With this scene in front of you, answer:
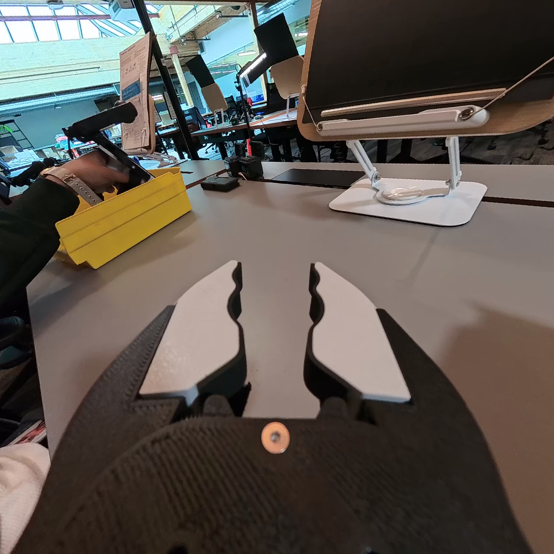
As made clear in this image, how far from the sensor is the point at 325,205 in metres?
0.47

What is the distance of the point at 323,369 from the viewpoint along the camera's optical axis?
70 mm

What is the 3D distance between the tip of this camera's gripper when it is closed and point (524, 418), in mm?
191

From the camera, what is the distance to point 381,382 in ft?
0.22

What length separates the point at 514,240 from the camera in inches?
11.15

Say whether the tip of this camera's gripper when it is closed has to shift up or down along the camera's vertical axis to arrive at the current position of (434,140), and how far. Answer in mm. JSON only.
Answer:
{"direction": "up", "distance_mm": 1734}

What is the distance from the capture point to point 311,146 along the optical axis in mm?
2053

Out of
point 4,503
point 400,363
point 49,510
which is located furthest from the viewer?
point 4,503

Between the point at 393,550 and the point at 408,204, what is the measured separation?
0.45 m

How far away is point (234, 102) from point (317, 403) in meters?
5.50

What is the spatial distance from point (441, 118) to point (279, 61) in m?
2.04

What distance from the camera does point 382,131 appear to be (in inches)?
12.14

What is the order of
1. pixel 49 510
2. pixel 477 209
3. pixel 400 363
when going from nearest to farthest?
pixel 49 510
pixel 400 363
pixel 477 209

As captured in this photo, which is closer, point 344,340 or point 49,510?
point 49,510

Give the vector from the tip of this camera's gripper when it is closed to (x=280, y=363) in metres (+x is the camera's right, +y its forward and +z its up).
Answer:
(0.004, 0.073, -0.088)

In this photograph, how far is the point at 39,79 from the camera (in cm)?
465.3

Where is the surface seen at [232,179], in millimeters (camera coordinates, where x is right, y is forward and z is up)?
(-130, 681, 285)

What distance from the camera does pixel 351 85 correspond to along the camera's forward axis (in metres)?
0.32

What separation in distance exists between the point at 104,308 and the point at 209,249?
0.18 metres

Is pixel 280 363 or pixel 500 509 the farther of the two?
pixel 280 363

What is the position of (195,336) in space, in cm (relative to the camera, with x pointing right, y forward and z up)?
(-2.8, 7.9, -2.0)

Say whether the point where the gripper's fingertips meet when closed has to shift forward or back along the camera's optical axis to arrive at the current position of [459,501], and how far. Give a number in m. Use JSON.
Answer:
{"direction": "back", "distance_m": 0.103}

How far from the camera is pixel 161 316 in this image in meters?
0.09

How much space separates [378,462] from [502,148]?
3548 mm

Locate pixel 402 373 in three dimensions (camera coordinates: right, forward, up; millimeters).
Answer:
(37, 69, -29)

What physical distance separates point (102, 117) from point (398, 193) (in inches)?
21.92

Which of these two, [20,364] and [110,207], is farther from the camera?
[20,364]
